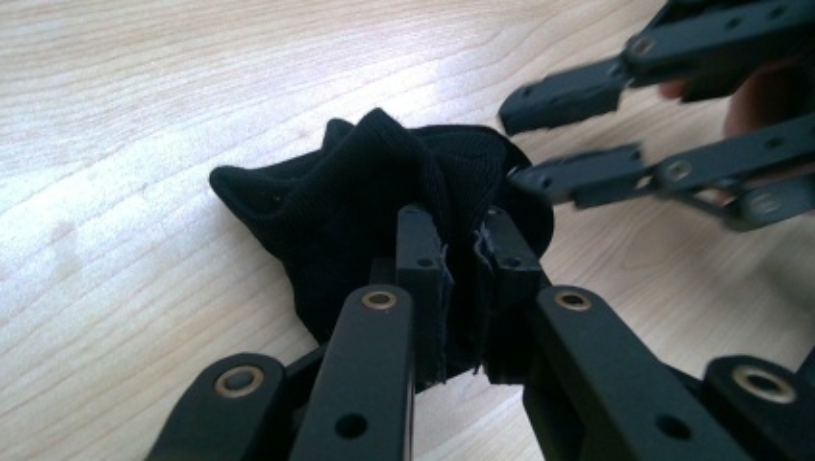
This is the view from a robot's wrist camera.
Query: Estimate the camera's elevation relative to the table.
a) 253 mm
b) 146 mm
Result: b
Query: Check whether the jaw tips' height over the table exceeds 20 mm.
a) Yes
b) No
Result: a
